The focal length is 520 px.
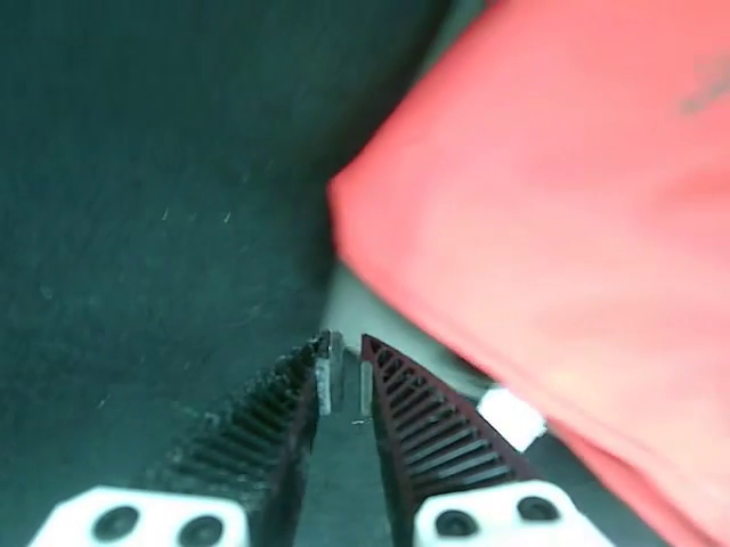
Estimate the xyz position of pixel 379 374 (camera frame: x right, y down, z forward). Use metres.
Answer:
(0.004, 0.024, 0.114)

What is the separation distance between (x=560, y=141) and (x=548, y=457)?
0.412ft

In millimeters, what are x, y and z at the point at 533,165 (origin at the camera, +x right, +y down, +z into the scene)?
(53, -31, 158)

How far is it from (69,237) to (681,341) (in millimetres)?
197

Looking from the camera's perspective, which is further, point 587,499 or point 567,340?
point 587,499

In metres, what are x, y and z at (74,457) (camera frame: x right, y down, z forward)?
(-0.101, 0.068, 0.184)

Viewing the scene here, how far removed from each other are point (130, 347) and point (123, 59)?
9.3 cm

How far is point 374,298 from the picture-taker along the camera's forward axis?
0.598 ft

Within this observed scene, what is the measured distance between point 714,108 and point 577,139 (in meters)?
0.04

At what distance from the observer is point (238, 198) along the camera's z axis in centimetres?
17.2

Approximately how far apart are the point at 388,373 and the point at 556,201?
0.271 feet

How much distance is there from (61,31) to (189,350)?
4.23 inches

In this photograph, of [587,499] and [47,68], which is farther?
[587,499]

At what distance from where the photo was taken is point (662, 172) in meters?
0.16

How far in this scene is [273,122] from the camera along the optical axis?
6.63 inches

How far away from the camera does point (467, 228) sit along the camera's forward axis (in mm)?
161

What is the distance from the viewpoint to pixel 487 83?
154mm

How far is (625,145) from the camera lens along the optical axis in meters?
0.16

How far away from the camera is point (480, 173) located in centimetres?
15.9

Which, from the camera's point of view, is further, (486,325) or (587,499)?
(587,499)

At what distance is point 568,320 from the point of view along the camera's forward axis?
0.16 m
